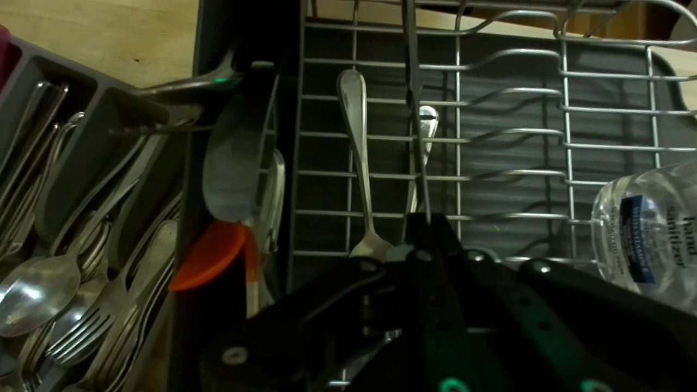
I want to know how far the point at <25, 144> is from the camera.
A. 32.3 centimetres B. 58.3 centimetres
A
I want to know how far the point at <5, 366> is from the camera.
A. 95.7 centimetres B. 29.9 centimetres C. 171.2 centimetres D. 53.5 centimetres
B
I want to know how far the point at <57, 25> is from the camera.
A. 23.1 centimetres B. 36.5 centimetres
B
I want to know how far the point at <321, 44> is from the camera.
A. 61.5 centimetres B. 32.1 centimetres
B
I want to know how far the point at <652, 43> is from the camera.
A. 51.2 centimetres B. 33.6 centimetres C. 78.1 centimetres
B
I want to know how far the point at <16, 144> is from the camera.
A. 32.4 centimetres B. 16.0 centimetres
A
